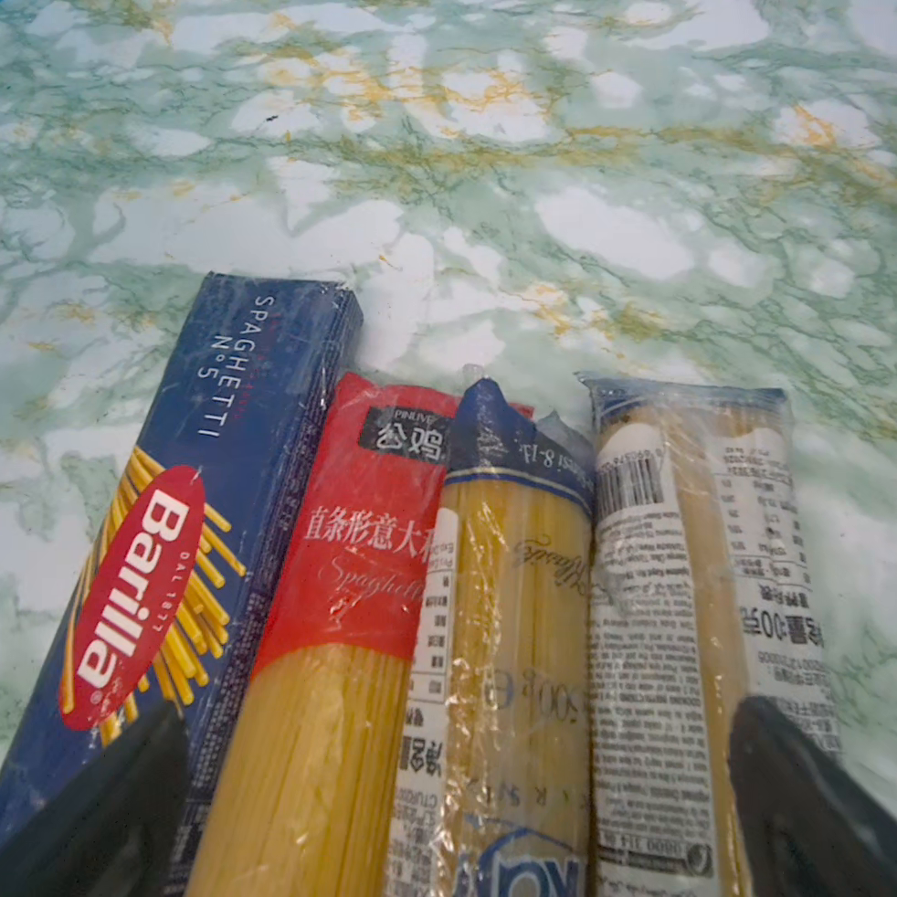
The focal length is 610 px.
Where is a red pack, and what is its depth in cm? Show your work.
Location: (355, 562)
Opposite edges: (337, 642), (390, 386)
Span in the image = √((390 − 337)² + (642 − 386)²) = 261 px
True span ≈ 9.3 cm
Depth = focal length × true span ÷ span in the image = 610 × 9.3 ÷ 261 = 21.7 cm
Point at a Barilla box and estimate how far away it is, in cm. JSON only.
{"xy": [173, 596], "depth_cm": 20.8}
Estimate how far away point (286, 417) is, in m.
0.246
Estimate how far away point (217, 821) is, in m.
0.182
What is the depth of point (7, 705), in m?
0.236
